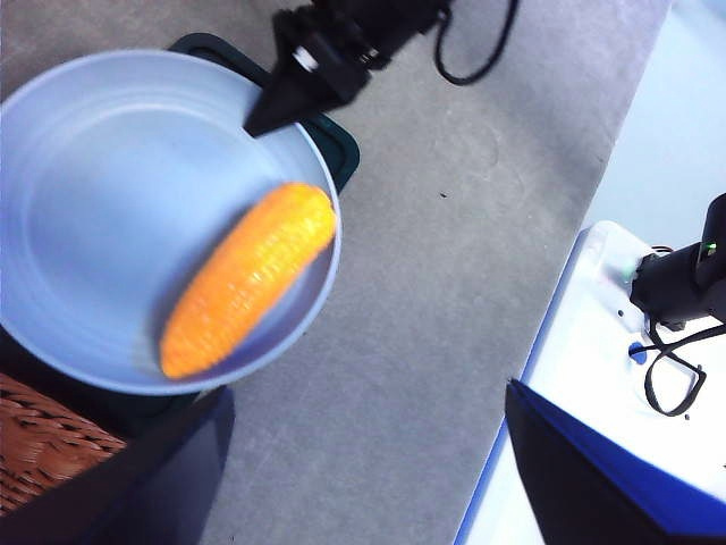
### Please, the length of the corn seen at (248, 279) (centimetres)? Digits only.
14

### Before I pick it up, is the corn seen at (248, 279) wider than 2.1 cm?
yes

### Distance of the plate seen at (103, 203) from the lens (centimetres)? Digits only.
30

### In this picture, how far from the camera is the corn seen at (248, 279) (centimetres)? Digits only.
30

